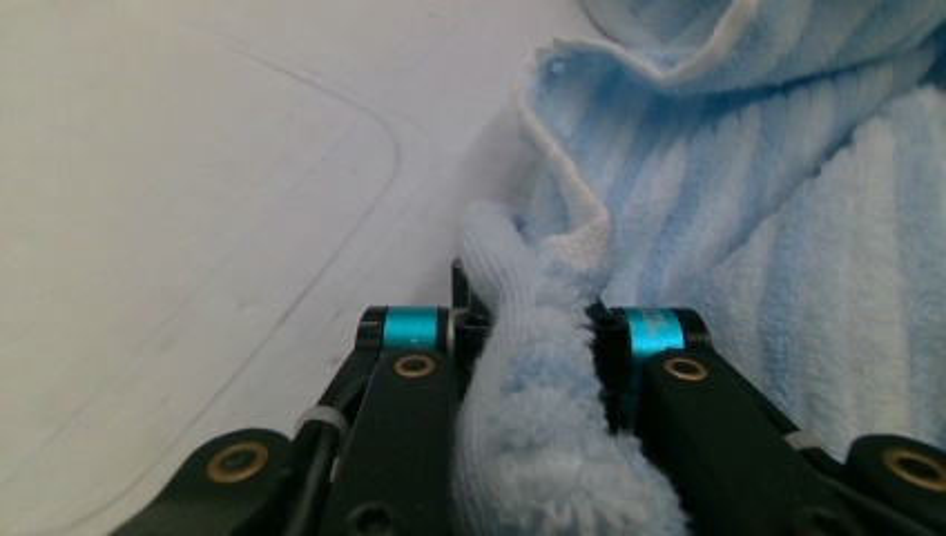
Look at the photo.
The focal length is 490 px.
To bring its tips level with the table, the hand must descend 1.7 centimetres.
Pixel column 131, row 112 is 0.0 centimetres above the table.
